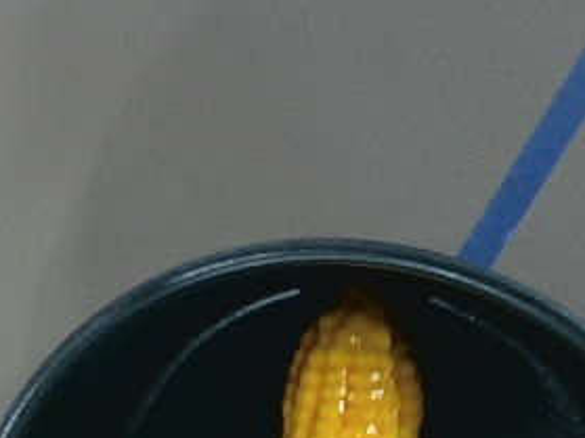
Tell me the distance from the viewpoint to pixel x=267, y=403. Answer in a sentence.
The distance between the lens and pixel x=267, y=403 is 288 millimetres.
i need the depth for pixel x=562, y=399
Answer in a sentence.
Along the camera's viewing axis, pixel x=562, y=399 is 278 millimetres out.
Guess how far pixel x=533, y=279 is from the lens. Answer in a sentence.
The picture puts pixel x=533, y=279 at a depth of 285 millimetres.
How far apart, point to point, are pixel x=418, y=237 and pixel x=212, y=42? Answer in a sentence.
The straight-line distance between pixel x=418, y=237 and pixel x=212, y=42 is 86 millimetres.
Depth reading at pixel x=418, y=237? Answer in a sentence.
The distance between the lens and pixel x=418, y=237 is 290 millimetres.
